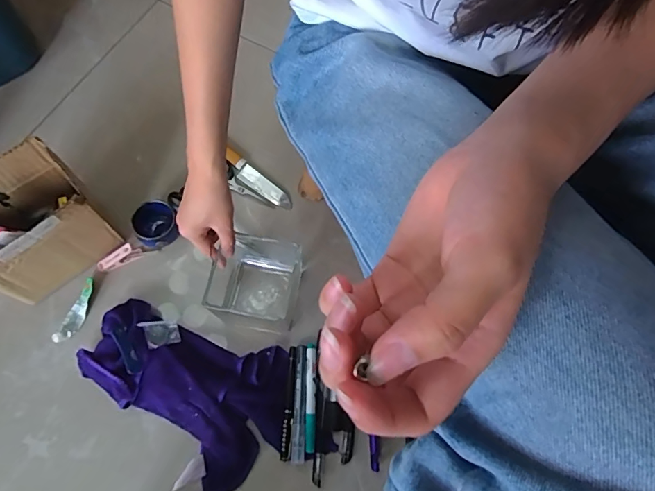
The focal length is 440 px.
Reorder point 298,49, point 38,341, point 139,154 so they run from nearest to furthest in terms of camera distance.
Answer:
point 298,49, point 38,341, point 139,154

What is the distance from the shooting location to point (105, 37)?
76.5 cm

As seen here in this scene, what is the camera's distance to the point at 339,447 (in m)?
0.538

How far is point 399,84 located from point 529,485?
23.1cm

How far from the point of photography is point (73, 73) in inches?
28.99

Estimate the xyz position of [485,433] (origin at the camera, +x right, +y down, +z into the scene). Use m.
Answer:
(0.067, 0.080, 0.188)

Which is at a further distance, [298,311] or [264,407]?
[298,311]

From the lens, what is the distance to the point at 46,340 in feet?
1.924

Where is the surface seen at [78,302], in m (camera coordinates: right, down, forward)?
(-0.335, 0.077, 0.594)

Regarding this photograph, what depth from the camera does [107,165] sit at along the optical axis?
2.231ft

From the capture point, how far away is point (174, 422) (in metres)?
0.537

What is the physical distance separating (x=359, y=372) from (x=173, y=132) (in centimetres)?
64.3

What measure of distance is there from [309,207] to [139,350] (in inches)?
11.83

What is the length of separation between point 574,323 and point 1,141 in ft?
2.681

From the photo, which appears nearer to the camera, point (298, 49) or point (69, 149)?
point (298, 49)

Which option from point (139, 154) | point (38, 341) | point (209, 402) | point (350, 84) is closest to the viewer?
point (350, 84)

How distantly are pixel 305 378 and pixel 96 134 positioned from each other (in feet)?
1.652

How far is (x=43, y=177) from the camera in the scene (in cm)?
55.9

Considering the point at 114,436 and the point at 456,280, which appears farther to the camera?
the point at 114,436

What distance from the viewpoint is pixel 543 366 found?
6.55 inches

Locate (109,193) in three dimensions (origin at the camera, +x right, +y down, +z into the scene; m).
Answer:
(-0.325, -0.078, 0.659)

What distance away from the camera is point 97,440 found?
537 millimetres

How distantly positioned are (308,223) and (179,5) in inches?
13.04
